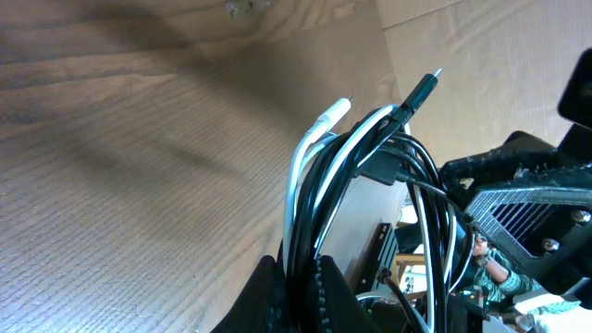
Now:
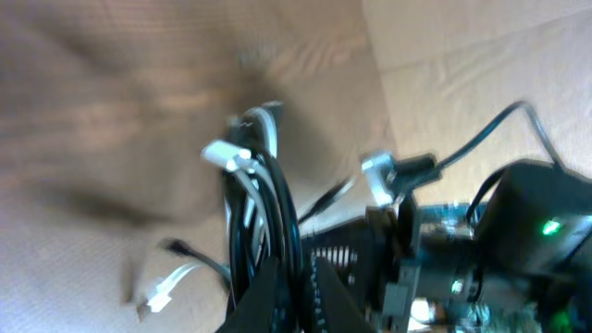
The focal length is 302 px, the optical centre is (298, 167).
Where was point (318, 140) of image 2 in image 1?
[321, 99]
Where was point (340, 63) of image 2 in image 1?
[342, 16]
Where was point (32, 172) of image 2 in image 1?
[7, 127]
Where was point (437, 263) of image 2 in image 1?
moved
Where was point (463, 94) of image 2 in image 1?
[474, 48]
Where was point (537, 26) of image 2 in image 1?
out of view
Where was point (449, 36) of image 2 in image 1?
out of view
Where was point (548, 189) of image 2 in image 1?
moved
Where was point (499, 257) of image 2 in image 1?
moved
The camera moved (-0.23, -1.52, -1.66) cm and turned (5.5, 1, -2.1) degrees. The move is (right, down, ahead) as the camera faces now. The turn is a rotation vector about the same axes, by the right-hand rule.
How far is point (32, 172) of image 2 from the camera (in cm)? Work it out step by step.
Same point in image 1: (7, 127)
Lens distortion: small
With the camera's turn undone = (7, 127) rotated by (-5.5, -1, 2.1) degrees = (1, 145)
Disparity in x = 1 - 32 = -31 px
Pixels from centre = 1 - 298 = -297 px
Depth = (focal length · move right - pixels from centre · move ahead) / disparity = (302 · (-0.23) - (-297) · (-1.66)) / (-31) = (-69.46 - 493.02) / (-31) = -562.48 / (-31) = 18.1 cm
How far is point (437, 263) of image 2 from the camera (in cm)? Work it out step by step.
Same point in image 1: it moved, so can't triangulate
Depth by eye ≈ 23.2 cm
